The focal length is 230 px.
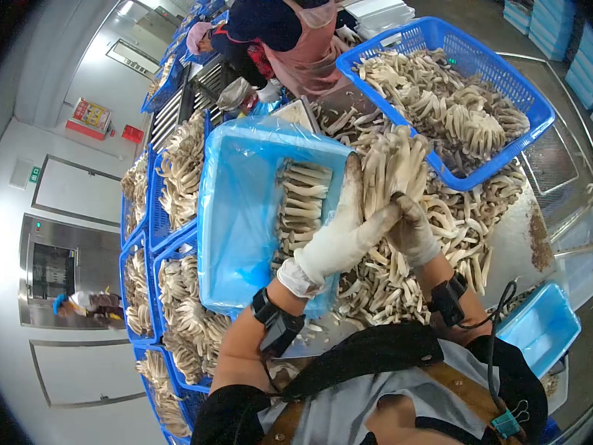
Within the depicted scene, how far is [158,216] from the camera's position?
39.60 inches

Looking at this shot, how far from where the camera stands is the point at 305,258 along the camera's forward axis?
266 mm

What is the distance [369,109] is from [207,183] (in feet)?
1.959

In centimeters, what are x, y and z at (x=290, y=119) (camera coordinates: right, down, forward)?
(-2.1, -34.1, 70.3)

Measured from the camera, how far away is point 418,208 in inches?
11.25

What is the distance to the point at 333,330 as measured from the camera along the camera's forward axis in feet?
2.030

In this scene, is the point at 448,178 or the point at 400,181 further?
the point at 448,178

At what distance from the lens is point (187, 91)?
1523 mm

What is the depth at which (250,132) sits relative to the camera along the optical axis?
40.7 cm

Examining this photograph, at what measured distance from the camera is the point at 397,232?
33.0 centimetres

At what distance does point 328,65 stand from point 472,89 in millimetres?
637

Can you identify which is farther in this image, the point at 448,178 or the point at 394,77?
the point at 394,77

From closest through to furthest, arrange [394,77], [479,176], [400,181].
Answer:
[400,181], [479,176], [394,77]

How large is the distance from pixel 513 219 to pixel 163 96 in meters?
2.516

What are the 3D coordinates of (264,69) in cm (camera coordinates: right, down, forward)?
(-18.3, -82.2, 101.4)

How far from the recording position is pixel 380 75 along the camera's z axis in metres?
0.526

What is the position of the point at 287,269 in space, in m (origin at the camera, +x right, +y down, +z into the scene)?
(-0.011, 0.058, 0.276)

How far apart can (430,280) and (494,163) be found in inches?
12.29

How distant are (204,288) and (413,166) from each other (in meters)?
0.471

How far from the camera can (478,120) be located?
0.374 m

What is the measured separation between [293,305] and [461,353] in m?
0.248

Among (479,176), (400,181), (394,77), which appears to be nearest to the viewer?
(400,181)

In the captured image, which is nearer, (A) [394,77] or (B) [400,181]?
(B) [400,181]
